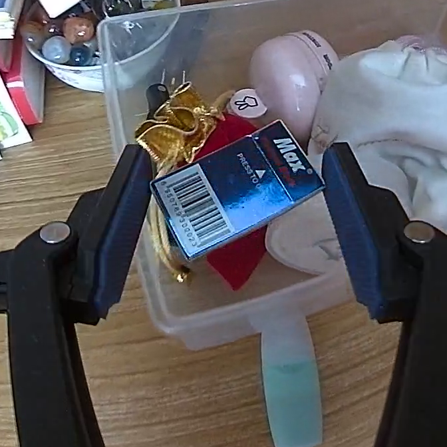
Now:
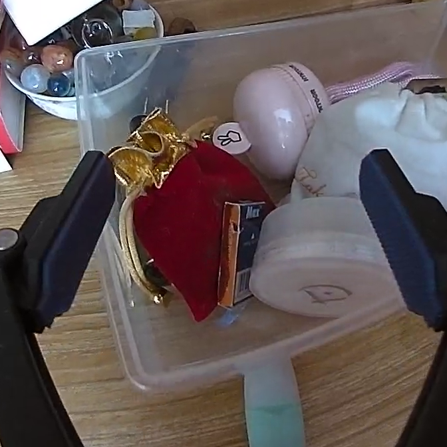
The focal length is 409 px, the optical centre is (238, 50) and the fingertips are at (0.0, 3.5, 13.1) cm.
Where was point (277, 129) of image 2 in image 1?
[292, 93]
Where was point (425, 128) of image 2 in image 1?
[426, 77]
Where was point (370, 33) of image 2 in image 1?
[379, 8]
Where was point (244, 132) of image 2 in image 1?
[260, 97]
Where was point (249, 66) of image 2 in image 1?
[263, 35]
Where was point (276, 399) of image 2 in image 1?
[292, 358]
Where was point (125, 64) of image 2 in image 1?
[145, 35]
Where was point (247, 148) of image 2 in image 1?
[264, 112]
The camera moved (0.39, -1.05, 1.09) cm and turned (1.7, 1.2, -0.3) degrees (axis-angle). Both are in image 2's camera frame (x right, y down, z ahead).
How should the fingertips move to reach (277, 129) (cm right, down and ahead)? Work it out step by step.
In image 1: (292, 93)
Lens distortion: small
Without the rotation = (292, 93) rotated by (-1.7, -1.2, 0.3) degrees = (283, 105)
Shift in y = 105 - 129 = -24 px
Pixels from centre = 105 - 50 = 55 px
Depth = (focal length * move down - pixels from centre * move ahead) / shift = (409 * (-1.05) - 55 * 1.09) / (-24) = (-429.45 - 59.95) / (-24) = -489.4 / (-24) = 20.4 cm
Right of the camera = (x - centre x) * depth / focal length = (277 - 238) * 20.4 / 409 = 1.9 cm
Down from the camera = (y - centre y) * depth / focal length = (129 - 50) * 20.4 / 409 = 3.9 cm
From the fingertips = (right, down, depth) - fingertips = (1.9, 3.9, 20.4) - (0.0, 3.5, 13.1) = (1.9, 0.4, 7.3) cm
If I closed now, would that point be between the fingertips? no
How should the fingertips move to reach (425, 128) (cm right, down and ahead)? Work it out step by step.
In image 1: (426, 77)
Lens distortion: too large to triangulate
Estimated depth ~ 14.1 cm
Right of the camera ~ 7.0 cm
Down from the camera ~ 2.9 cm
From the fingertips = (right, down, depth) - fingertips = (7.0, 2.9, 14.1) - (0.0, 3.5, 13.1) = (7.0, -0.6, 1.0) cm
If I closed now, would that point be between the fingertips? no
